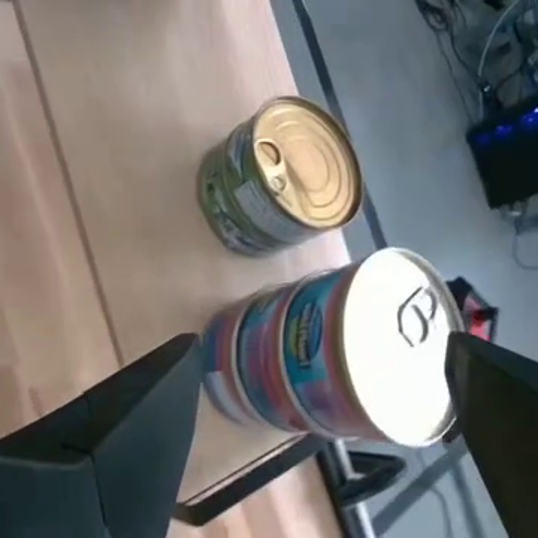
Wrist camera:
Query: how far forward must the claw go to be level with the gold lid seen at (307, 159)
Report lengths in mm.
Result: about 198 mm
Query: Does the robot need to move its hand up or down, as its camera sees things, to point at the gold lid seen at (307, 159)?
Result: up
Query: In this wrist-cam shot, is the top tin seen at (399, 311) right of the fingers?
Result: yes
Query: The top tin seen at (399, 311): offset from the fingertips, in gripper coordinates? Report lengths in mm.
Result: 41 mm to the right, 38 mm down, 100 mm forward
